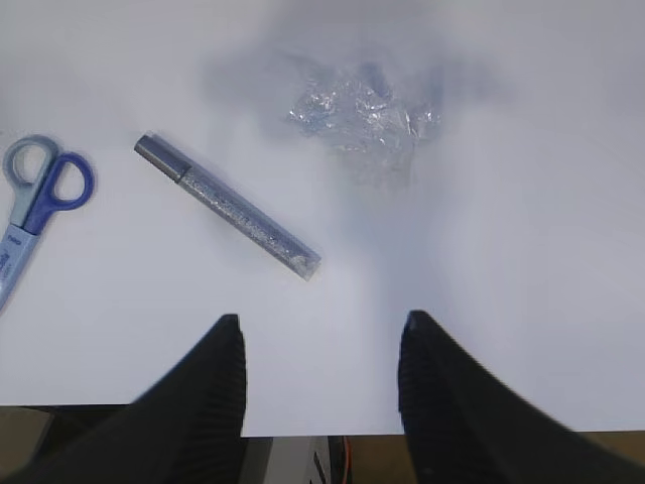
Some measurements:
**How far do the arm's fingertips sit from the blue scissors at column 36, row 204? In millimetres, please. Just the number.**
254

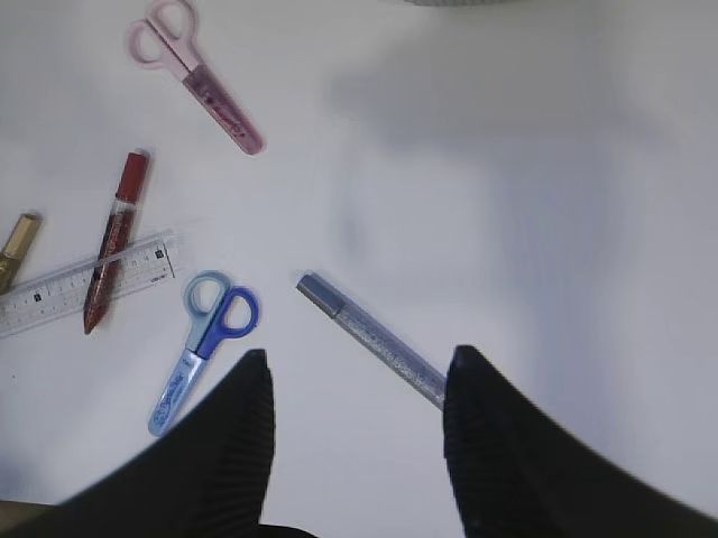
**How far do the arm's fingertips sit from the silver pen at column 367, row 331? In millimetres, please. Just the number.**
232

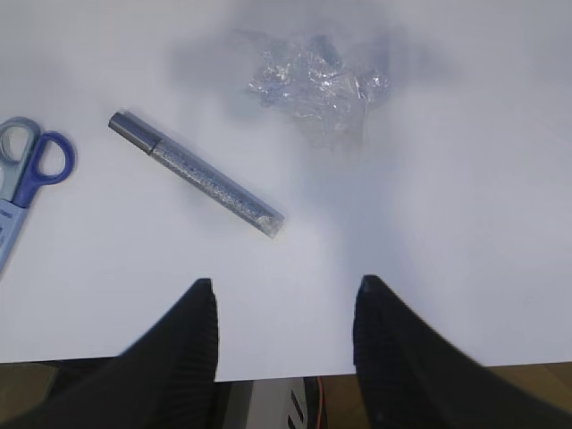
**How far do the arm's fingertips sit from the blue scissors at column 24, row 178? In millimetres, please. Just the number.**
250

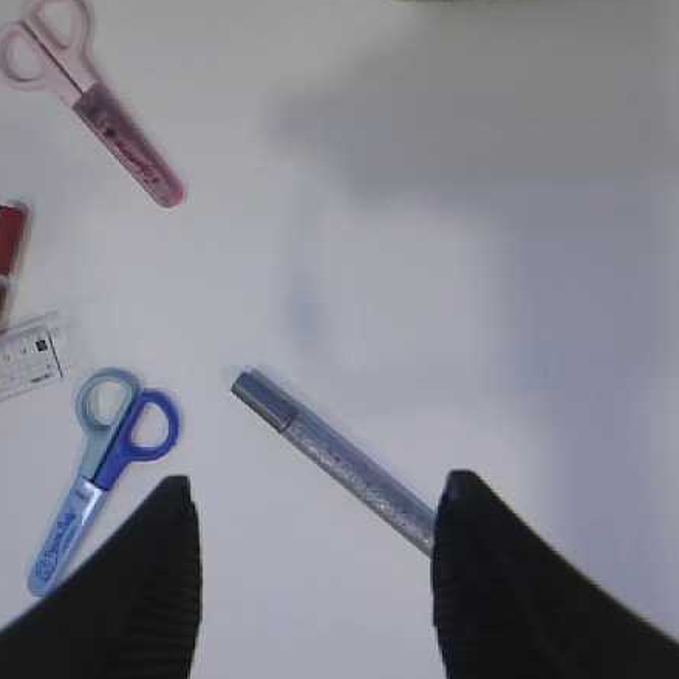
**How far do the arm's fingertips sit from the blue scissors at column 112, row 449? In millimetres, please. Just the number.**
277

